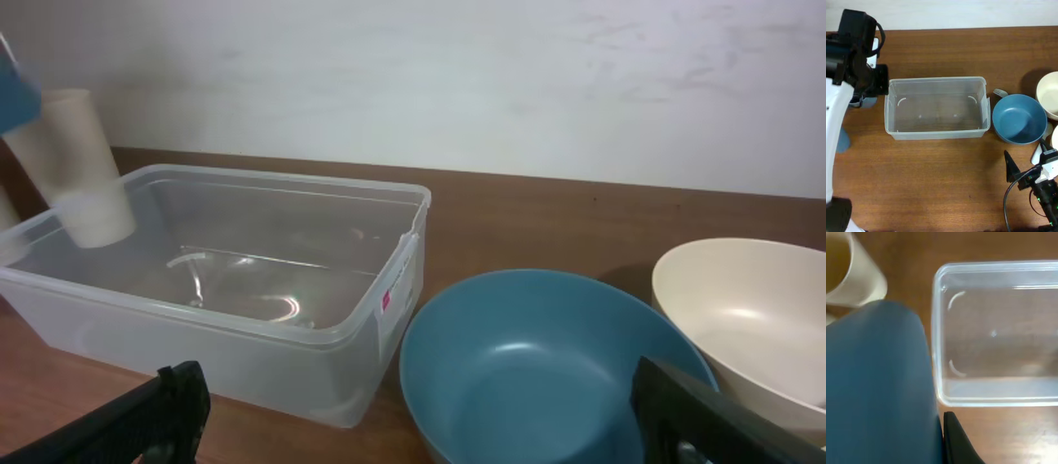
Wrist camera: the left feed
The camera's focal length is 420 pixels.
The gap between the jaw tips and the blue bowl at (543, 374) is about 23cm.
